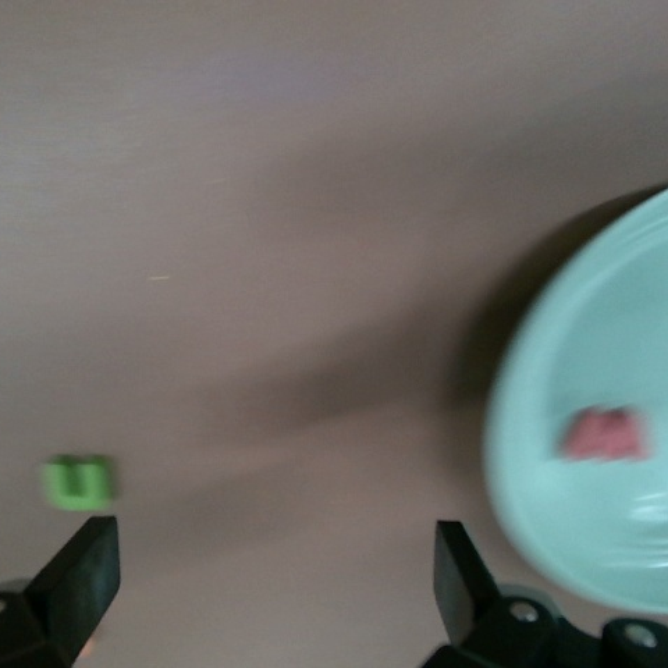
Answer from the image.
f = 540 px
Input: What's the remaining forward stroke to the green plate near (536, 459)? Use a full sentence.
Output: The forward distance from the fingertips along the approach axis to the green plate near (536, 459) is 6.8 centimetres.
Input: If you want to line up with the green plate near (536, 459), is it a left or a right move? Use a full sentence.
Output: For alignment with the green plate near (536, 459), the direction of travel is right.
